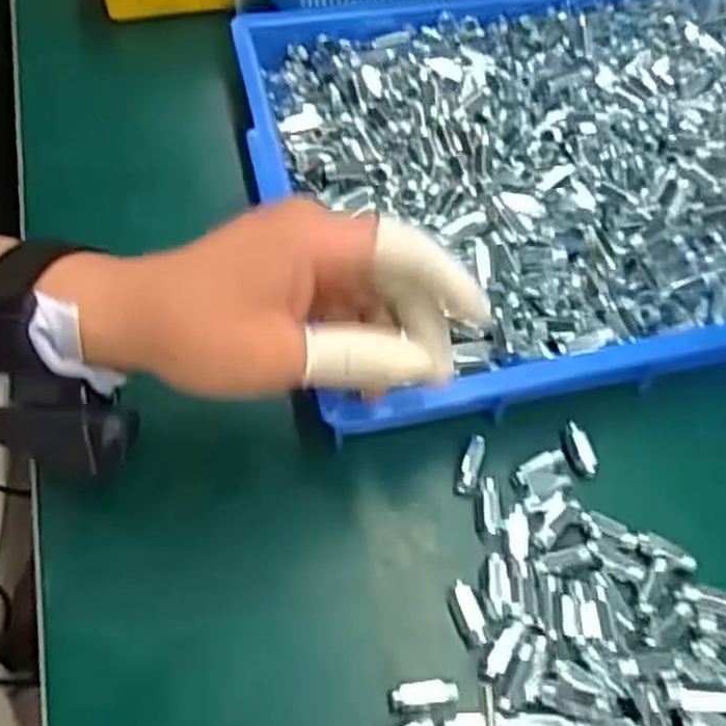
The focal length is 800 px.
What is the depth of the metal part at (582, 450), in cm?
40.2
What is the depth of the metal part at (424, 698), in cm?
33.6
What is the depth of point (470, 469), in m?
0.39
